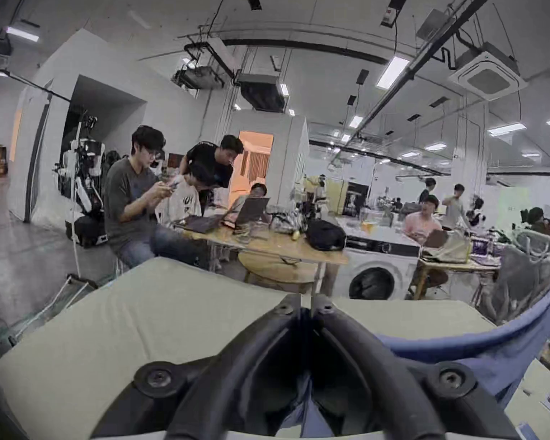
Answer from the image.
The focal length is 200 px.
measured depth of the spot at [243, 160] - 240 in
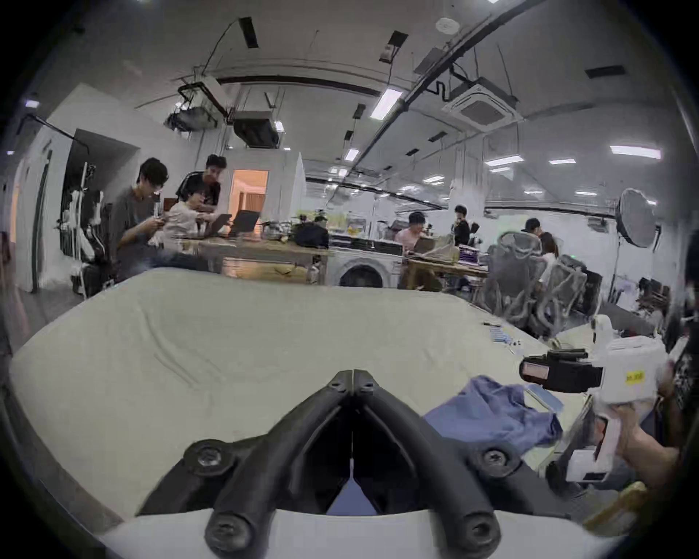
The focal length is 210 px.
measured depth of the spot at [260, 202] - 218 in
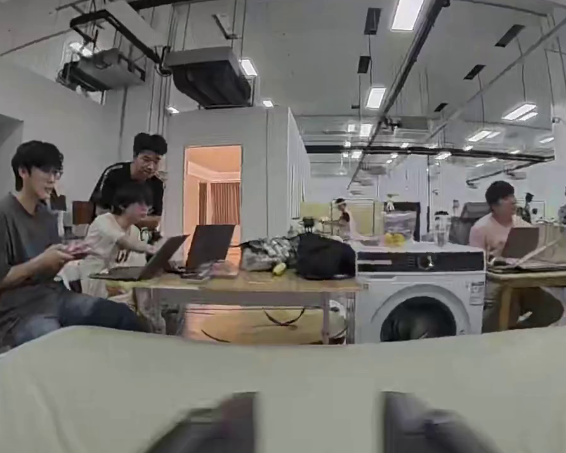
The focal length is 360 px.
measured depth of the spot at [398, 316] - 58 in
